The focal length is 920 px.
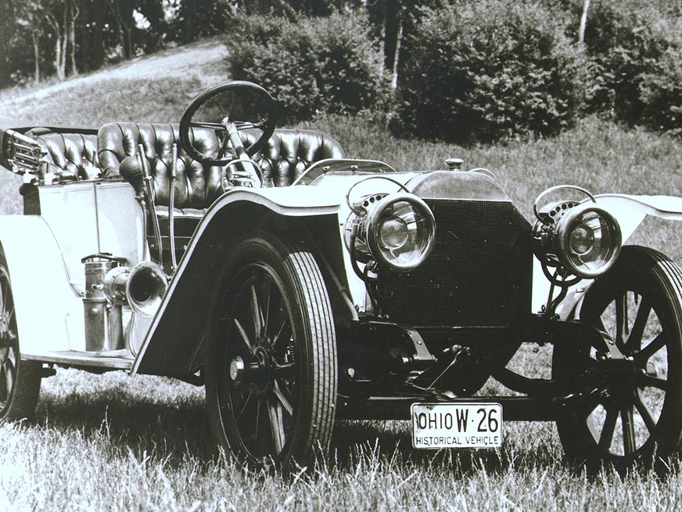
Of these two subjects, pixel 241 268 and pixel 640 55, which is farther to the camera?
pixel 640 55

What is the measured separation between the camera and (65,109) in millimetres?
23196

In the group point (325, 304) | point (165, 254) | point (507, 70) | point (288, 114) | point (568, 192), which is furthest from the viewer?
point (288, 114)

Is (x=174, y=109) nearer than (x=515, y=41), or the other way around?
(x=515, y=41)

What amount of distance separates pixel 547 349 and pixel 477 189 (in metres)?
3.93

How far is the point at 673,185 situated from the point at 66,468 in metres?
9.91

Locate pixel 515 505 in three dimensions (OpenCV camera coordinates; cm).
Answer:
(56, 80, 296)

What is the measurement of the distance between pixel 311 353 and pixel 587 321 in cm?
139

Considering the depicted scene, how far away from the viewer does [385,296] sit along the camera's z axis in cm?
351

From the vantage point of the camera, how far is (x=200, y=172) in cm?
612

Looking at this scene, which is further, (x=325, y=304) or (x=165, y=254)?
(x=165, y=254)

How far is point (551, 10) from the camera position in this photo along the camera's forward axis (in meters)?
17.0

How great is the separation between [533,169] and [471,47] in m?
3.36

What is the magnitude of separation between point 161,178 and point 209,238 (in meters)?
2.43

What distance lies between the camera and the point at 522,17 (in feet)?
51.1

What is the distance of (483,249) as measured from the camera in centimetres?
363

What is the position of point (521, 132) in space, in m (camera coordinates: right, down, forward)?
(2.91, -1.99, 14.93)

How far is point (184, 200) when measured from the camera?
19.7ft

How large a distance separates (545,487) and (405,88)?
13.1 meters

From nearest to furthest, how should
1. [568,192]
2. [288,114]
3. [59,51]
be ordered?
[568,192], [288,114], [59,51]

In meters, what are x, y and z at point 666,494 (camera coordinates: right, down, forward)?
(1.13, 0.83, 3.22)

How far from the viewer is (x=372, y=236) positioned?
317 cm

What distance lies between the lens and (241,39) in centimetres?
2169
